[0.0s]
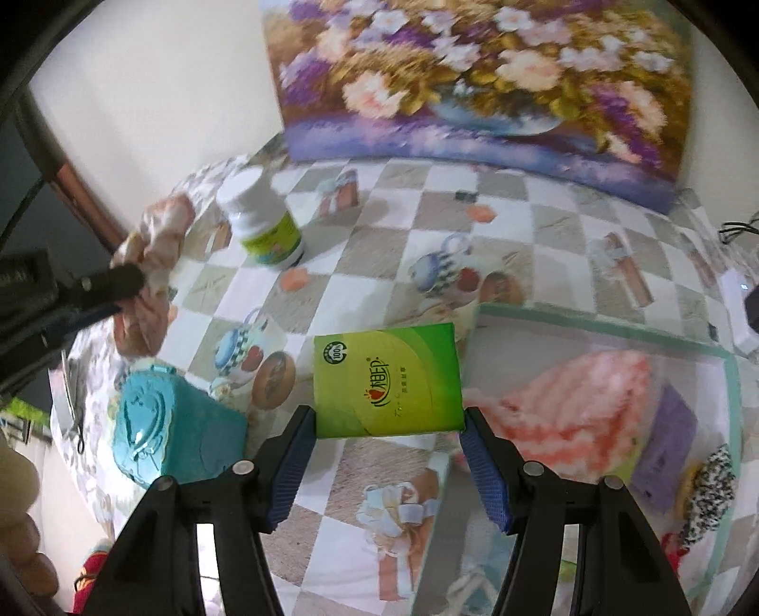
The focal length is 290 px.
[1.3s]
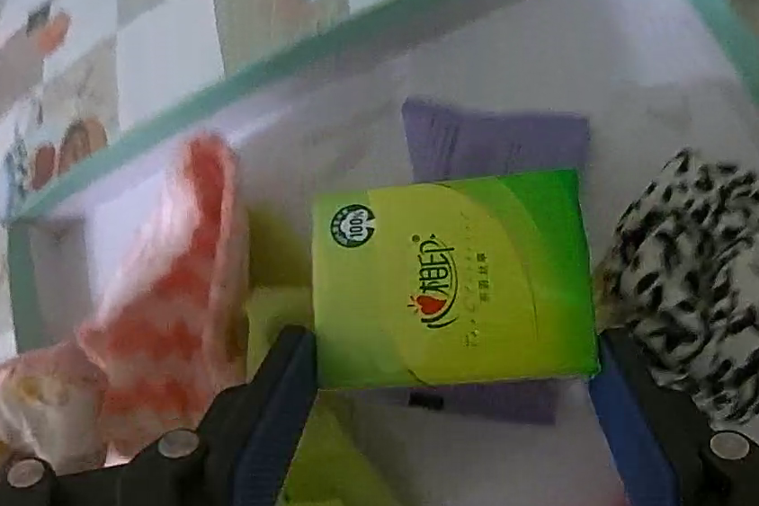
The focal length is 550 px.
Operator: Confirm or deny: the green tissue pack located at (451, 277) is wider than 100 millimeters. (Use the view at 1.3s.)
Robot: nope
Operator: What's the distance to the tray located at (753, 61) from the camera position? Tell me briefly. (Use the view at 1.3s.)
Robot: It's 157 millimeters away.
